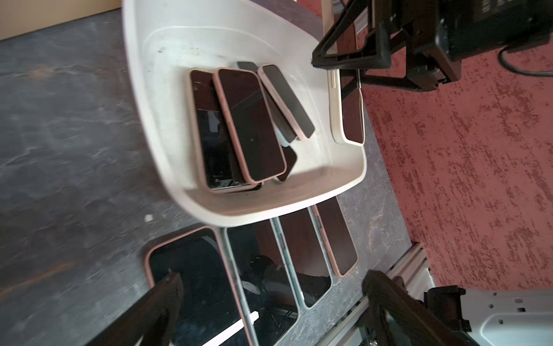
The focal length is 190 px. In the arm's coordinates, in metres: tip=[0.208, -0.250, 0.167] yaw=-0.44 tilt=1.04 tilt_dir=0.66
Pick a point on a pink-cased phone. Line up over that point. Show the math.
Pink-cased phone: at (250, 180)
Going straight down, the gripper lands at: (188, 270)
Offset right in the image ≈ 0.050 m
Offset up in the image ≈ 0.094 m
Image right, in the arm's axes = (cos(yaw), sin(yaw)) = (cos(-0.44), sin(-0.44)) = (0.905, -0.426)
Image up, in the arm's axes = (-sin(yaw), cos(yaw)) = (0.426, 0.905)
Move = offset right * image right + offset up * image up = 0.050 * (0.905, -0.426) + 0.094 * (0.426, 0.905) = (0.085, 0.064) m
Goal = tip + move = (0.208, -0.250) + (0.085, 0.064) = (0.293, -0.186) m
Distance to move = sqrt(0.085^2 + 0.064^2) = 0.106 m
Lined up to begin with (within 0.02 m)? 0.106 >= 0.02, so no
